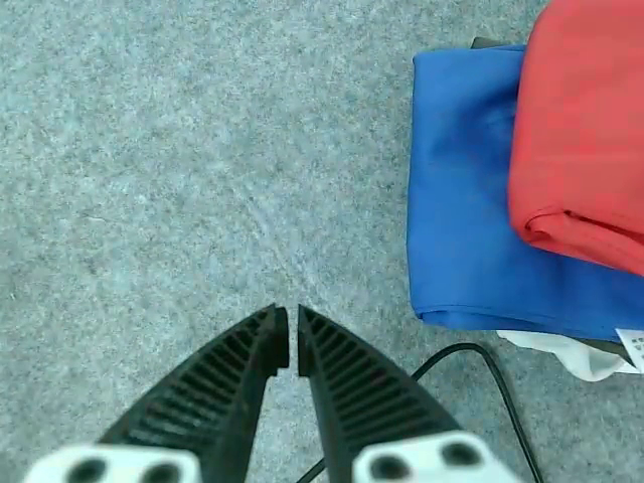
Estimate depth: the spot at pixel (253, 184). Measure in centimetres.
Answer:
~26.9 cm
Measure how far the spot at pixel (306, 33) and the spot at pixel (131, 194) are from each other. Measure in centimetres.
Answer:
~14.3 cm
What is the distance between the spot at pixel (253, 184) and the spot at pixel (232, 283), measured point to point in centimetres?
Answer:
~5.9 cm
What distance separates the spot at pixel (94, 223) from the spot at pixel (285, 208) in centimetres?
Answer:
~12.3 cm
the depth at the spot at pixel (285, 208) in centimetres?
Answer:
~26.5 cm
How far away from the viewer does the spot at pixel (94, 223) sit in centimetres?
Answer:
~28.6 cm
